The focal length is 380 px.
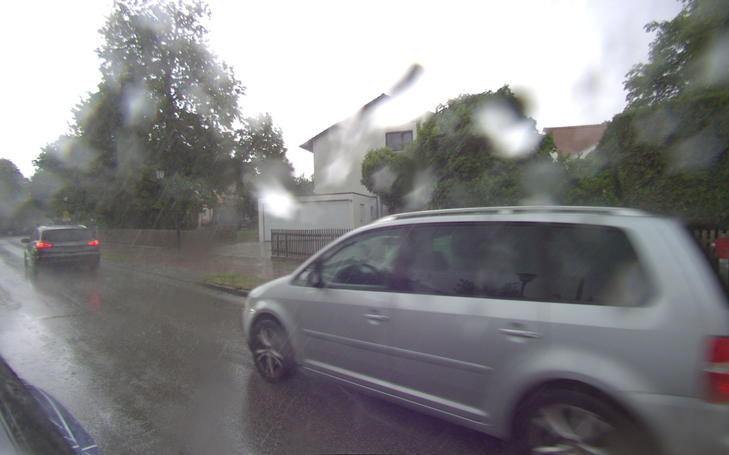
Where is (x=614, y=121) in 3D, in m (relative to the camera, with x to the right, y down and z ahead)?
(5.20, -2.07, 7.70)

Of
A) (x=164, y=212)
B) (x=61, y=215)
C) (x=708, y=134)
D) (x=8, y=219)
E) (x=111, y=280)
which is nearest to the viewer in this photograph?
(x=708, y=134)

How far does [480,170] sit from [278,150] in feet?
73.2

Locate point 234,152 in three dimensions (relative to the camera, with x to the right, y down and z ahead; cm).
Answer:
(-979, -569, 2985)

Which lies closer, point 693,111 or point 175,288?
point 693,111

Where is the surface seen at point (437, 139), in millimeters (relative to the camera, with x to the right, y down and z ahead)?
(1956, -2101, 9474)

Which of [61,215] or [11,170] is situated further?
[11,170]

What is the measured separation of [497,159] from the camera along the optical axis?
8.70 meters

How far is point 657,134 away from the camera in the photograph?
260 inches

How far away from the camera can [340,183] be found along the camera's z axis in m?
27.8

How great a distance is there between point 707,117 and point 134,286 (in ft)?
41.2

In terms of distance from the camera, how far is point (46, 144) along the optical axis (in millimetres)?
46305

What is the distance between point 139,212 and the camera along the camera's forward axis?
91.0 ft

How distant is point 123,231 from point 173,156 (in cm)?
670

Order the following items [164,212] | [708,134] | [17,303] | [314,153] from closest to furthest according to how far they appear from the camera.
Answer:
[708,134] → [17,303] → [164,212] → [314,153]

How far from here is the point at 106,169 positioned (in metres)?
26.4

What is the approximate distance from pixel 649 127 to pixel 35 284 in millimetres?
14921

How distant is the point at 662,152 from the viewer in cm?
662

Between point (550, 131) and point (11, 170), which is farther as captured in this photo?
point (11, 170)

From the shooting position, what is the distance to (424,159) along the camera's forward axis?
32.5 ft

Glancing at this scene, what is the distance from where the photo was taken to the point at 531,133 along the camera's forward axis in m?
9.29

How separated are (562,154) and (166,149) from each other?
71.1 ft

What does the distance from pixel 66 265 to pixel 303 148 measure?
18.9 meters
